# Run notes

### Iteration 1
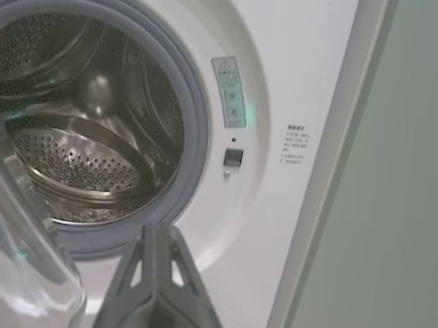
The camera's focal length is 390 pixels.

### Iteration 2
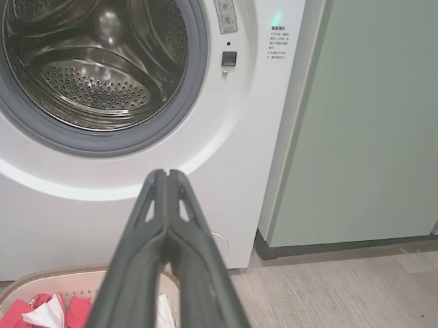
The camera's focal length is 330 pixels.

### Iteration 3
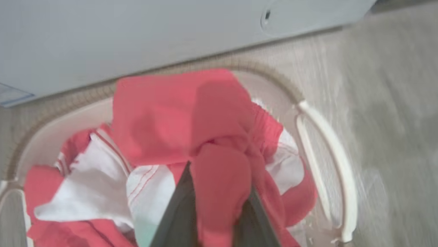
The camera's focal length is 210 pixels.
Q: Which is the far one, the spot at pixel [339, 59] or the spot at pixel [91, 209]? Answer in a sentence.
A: The spot at pixel [339, 59], it's more distant.
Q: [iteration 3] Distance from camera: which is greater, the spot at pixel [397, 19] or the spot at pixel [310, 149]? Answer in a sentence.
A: The spot at pixel [397, 19] is the more distant one.
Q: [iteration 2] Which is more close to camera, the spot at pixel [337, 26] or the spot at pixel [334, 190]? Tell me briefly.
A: Should be the spot at pixel [337, 26].
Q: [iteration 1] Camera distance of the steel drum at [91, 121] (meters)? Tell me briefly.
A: 0.788 m.
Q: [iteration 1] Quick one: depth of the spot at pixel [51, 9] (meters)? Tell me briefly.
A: 0.403 m or so.
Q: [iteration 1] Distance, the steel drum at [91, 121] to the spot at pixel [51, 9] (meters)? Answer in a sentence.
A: It comes to 0.402 m.
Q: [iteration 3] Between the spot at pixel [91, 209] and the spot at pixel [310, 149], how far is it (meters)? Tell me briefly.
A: About 0.200 m, straight-line.
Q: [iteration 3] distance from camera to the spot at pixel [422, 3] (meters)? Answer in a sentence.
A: It's about 0.361 m away.
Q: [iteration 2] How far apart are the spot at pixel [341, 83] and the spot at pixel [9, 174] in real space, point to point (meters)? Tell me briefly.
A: Looks like 0.570 m.
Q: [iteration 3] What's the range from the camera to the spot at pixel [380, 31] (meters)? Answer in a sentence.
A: That's 0.357 m.
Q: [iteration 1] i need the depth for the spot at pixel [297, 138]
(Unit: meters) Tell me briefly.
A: Somewhere near 0.484 m.
